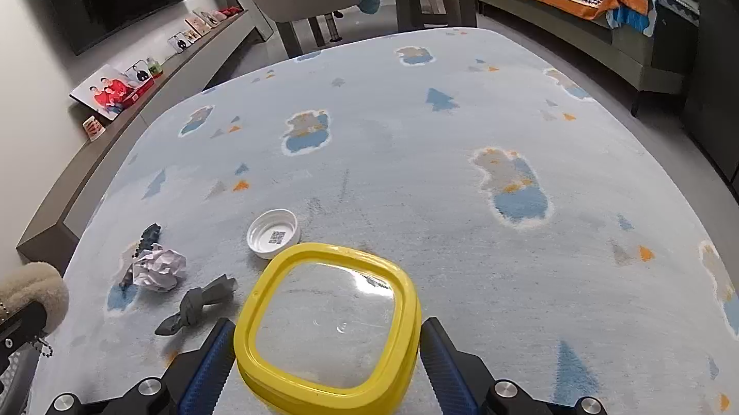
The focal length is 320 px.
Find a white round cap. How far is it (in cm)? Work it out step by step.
Position in the image: (273, 234)
Edge pixels: (249, 248), (296, 217)
Apparent size = sqrt((296 - 249)^2 + (248 - 217)^2) = 56 px
Real size ≈ 4.3 cm
Distance = focal length * real size / apparent size = 320 * 4.3 / 56 = 24.6 cm
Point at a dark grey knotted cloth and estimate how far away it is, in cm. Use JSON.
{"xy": [200, 303], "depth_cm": 20.6}
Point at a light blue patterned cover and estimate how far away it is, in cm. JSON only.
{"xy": [429, 167], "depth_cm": 24.3}
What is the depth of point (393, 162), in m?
0.259
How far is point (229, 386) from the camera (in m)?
0.178
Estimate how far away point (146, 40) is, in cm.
131.5
